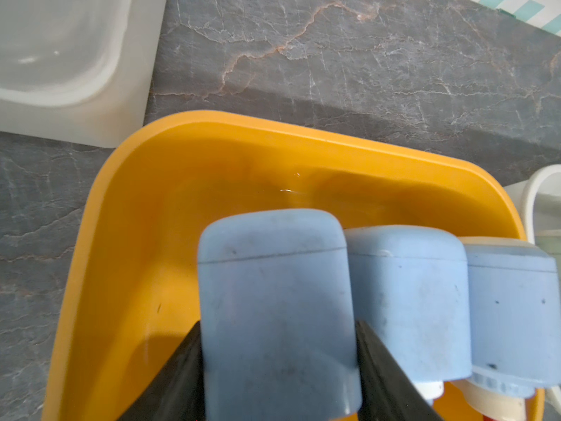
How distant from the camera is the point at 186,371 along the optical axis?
7.1 centimetres

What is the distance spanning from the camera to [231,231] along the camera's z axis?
7.9cm

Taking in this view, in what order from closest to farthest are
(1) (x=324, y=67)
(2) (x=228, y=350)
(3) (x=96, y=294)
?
(2) (x=228, y=350) → (3) (x=96, y=294) → (1) (x=324, y=67)

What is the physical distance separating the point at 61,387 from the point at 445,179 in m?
0.214

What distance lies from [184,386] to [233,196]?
0.116 meters

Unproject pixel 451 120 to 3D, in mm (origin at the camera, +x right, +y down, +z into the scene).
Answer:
(176, -87, 242)

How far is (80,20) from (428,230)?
0.165 metres

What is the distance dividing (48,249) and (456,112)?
14.14 inches

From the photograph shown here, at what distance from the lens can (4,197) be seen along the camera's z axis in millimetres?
136

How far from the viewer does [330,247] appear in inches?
3.16

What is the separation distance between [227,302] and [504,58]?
1.327 feet

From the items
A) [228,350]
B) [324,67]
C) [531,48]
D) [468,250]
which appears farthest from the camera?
[531,48]

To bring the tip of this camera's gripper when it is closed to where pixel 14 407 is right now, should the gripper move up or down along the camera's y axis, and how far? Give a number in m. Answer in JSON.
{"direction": "down", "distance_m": 0.050}

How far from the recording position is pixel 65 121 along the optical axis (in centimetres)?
11.0

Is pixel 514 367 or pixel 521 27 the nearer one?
pixel 514 367

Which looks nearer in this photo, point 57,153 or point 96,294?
point 96,294

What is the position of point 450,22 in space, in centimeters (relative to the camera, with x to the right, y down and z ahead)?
(19.4, -20.2, 26.5)

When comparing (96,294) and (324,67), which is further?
(324,67)

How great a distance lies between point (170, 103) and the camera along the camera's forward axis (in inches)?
6.72

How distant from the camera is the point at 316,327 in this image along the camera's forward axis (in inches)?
3.02

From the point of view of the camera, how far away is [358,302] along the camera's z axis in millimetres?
111

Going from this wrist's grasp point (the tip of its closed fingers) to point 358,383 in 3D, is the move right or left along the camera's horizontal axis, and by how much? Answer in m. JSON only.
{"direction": "right", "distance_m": 0.026}

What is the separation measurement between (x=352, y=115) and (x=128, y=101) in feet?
0.565

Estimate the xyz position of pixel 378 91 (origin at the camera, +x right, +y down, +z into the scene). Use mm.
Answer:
(94, -107, 223)

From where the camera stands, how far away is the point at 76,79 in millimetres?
90

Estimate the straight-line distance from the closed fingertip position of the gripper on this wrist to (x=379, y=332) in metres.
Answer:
0.045

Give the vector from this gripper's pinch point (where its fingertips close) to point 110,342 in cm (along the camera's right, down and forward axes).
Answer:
(-8.3, 1.3, 2.0)
